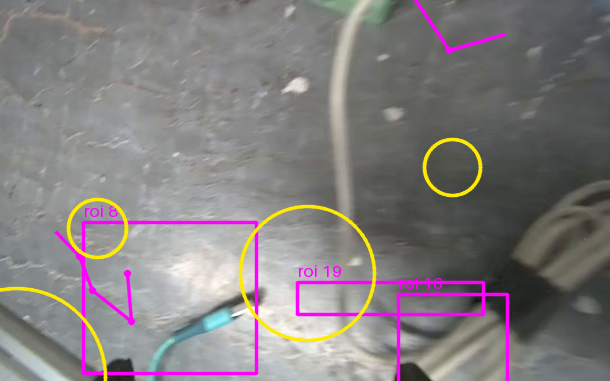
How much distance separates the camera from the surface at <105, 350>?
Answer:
Estimated at 22.1 centimeters.
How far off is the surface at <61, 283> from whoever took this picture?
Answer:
Looks like 22.6 centimeters.
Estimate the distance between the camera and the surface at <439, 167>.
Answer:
About 18.6 centimeters from the camera.
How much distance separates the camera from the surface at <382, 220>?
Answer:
Close to 19.1 centimeters.
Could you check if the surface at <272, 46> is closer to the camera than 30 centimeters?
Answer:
Yes
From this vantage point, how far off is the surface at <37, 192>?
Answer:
Around 22.7 centimeters.
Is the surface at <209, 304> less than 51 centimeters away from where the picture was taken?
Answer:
Yes
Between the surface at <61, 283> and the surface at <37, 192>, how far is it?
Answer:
Around 5.7 centimeters, point to point.
